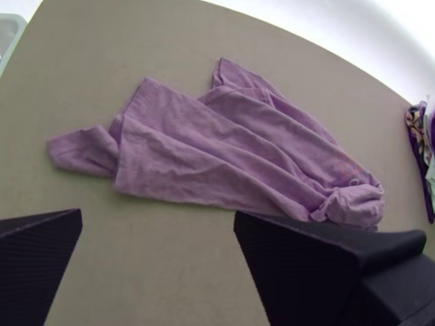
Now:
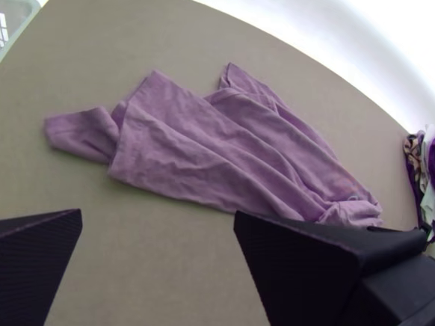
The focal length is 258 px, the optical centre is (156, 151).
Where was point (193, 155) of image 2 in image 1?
[192, 161]
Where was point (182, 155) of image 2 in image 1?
[181, 162]
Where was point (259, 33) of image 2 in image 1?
[249, 20]
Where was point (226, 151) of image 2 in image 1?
[224, 152]
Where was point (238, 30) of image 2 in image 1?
[227, 20]
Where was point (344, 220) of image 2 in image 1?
[345, 207]
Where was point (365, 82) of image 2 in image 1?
[363, 56]
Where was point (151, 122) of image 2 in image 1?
[148, 134]
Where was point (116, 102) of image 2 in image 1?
[113, 117]
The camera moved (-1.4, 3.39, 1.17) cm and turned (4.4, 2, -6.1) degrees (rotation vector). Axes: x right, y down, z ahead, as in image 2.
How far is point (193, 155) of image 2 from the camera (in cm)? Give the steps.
Match in image 1: (192, 161)
Lens distortion: small
Corrected for the turn = (192, 161) rotated by (-4.4, -2, 6.1) degrees = (181, 184)
Shift in y = 184 - 155 = 29 px
Pixels from centre = 184 - 151 = 33 px
Depth = (focal length × move down - pixels from centre × move ahead) / shift = (258 × 3.39 - 33 × 1.17) / 29 = (874.62 - 38.61) / 29 = 836.01 / 29 = 28.8 cm
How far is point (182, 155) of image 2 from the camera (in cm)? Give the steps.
Match in image 1: (181, 162)
Lens distortion: small
Corrected for the turn = (181, 162) rotated by (-4.4, -2, 6.1) degrees = (170, 184)
Shift in y = 184 - 155 = 29 px
Pixels from centre = 184 - 151 = 33 px
Depth = (focal length × move down - pixels from centre × move ahead) / shift = (258 × 3.39 - 33 × 1.17) / 29 = (874.62 - 38.61) / 29 = 836.01 / 29 = 28.8 cm
